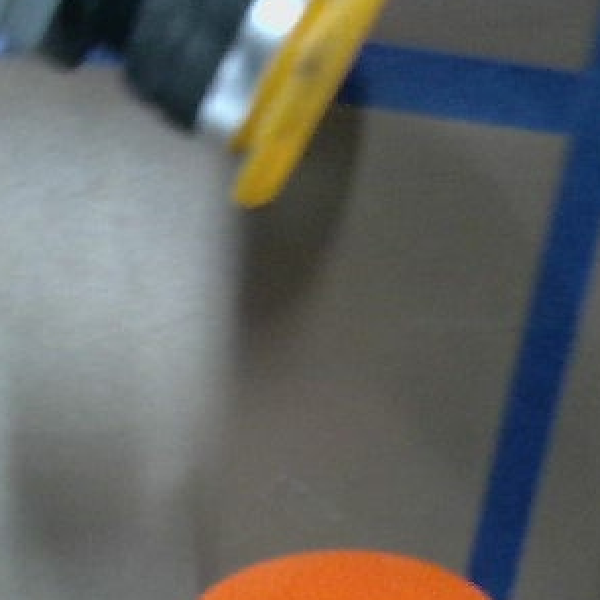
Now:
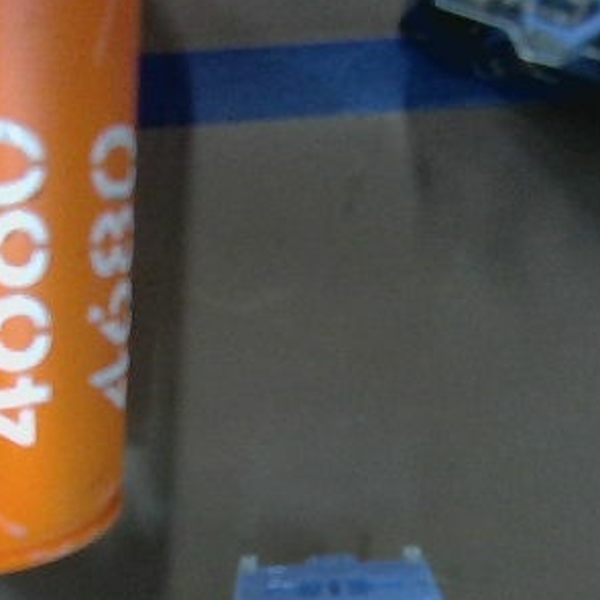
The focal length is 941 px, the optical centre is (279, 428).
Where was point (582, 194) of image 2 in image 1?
[11, 140]
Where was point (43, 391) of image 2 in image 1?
out of view
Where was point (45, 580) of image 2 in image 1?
out of view
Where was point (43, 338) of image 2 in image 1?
out of view
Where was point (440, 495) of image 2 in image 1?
out of view
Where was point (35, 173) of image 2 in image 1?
out of view
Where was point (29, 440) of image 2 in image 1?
out of view
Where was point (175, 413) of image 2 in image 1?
out of view
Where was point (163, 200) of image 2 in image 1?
out of view
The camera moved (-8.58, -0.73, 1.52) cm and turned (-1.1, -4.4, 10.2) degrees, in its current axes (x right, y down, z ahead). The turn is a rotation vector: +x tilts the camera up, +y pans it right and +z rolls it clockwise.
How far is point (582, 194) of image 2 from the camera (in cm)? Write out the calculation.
Same point in image 1: (11, 140)
Lens distortion: small
Without the rotation = (11, 140) rotated by (1.1, 4.4, -10.2) degrees = (39, 171)
Disparity in x = 39 - 582 = -543 px
Pixels from centre = 39 - 279 = -240 px
Depth = (focal length * move right - pixels from centre * move ahead) / disparity = (941 * (-8.58) - (-240) * 1.52) / (-543) = (-8073.78 - (-364.8)) / (-543) = -7708.98 / (-543) = 14.2 cm
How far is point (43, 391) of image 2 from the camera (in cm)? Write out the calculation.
Same point in image 1: out of view, so can't triangulate
Depth ~ 10.7 cm
